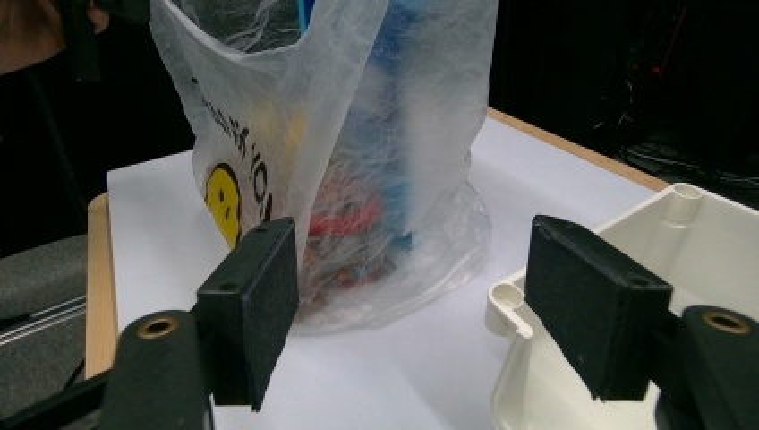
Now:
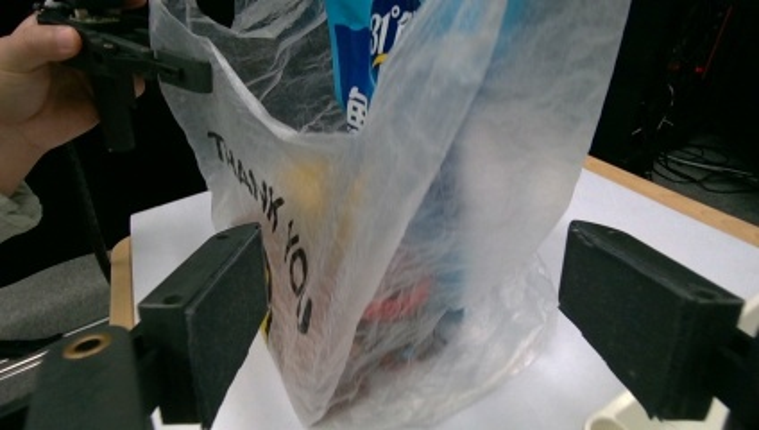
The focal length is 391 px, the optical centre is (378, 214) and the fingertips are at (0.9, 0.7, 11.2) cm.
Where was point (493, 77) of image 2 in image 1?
[413, 0]
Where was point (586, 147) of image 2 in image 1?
[488, 63]
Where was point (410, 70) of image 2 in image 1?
out of view
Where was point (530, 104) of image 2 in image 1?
[442, 23]
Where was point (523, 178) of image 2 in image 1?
[443, 90]
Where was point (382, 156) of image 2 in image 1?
[325, 55]
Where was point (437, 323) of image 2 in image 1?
[387, 245]
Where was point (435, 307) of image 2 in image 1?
[384, 227]
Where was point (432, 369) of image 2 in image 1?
[382, 285]
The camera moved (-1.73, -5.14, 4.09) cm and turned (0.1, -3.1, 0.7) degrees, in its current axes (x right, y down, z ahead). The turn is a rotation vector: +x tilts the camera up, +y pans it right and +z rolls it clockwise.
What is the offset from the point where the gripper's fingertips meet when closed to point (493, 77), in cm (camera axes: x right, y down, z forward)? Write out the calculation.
Match in image 1: (413, 0)
Lens distortion: small
With the camera's turn undone = (413, 0) rotated by (-0.1, 3.1, -0.7) degrees = (432, -1)
Parallax in y = -1 - 77 = -78 px
Pixels from centre = -1 - 214 = -215 px
Depth = (focal length · move down - pixels from centre · move ahead) / parallax = (391 · (-5.14) - (-215) · 4.09) / (-78) = (-2009.74 - (-879.35)) / (-78) = -1130.39 / (-78) = 14.5 cm
Right of the camera = (x - centre x) · depth / focal length = (493 - 378) · 14.5 / 391 = 4.3 cm
Down from the camera = (y - centre y) · depth / focal length = (77 - 214) · 14.5 / 391 = -5.1 cm
From the fingertips = (right, down, depth) - fingertips = (4.3, -5.1, 14.5) - (0.9, 0.7, 11.2) = (3.4, -5.8, 3.3) cm
Between the fingers? no
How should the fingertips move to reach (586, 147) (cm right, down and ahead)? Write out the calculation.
Match in image 1: (488, 63)
Lens distortion: small
With the camera's turn undone = (488, 63) rotated by (-0.1, 3.1, -0.7) degrees = (509, 60)
Parallax in y = 60 - 147 = -87 px
Pixels from centre = 60 - 214 = -154 px
Depth = (focal length · move down - pixels from centre · move ahead) / parallax = (391 · (-5.14) - (-154) · 4.09) / (-87) = (-2009.74 - (-629.86)) / (-87) = -1379.88 / (-87) = 15.9 cm
Right of the camera = (x - centre x) · depth / focal length = (586 - 378) · 15.9 / 391 = 8.5 cm
Down from the camera = (y - centre y) · depth / focal length = (147 - 214) · 15.9 / 391 = -2.7 cm
From the fingertips = (right, down, depth) - fingertips = (8.5, -2.7, 15.9) - (0.9, 0.7, 11.2) = (7.6, -3.4, 4.7) cm
Between the fingers? no
